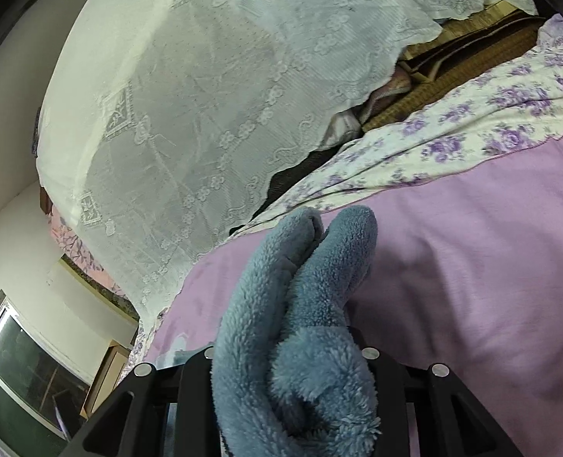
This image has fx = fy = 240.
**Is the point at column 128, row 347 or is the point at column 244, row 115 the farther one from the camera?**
The point at column 128, row 347.

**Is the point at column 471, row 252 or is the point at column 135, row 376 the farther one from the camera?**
The point at column 471, row 252.

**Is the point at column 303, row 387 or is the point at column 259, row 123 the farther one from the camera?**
The point at column 259, row 123.

